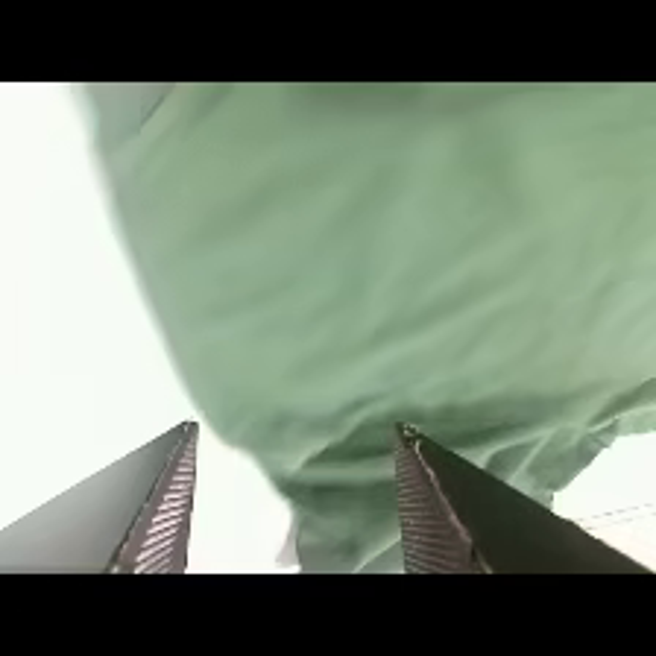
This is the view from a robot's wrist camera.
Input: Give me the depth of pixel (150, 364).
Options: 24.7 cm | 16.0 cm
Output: 24.7 cm
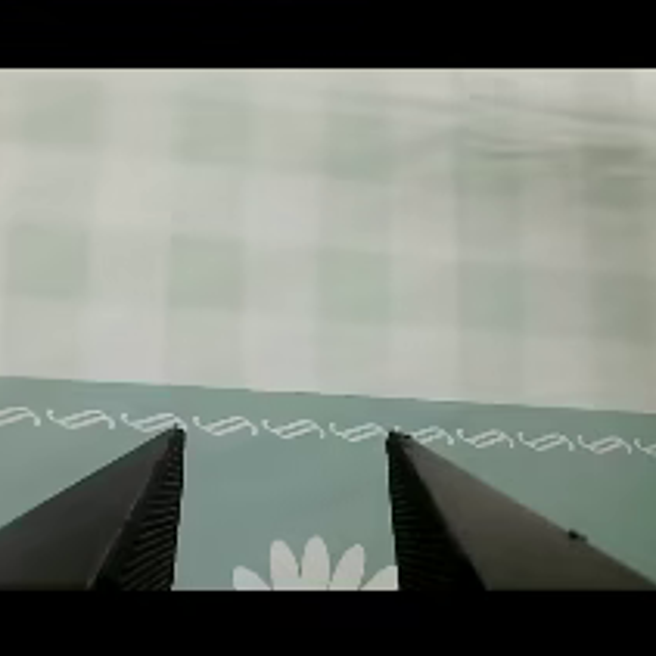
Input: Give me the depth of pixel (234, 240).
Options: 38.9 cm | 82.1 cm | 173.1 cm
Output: 38.9 cm
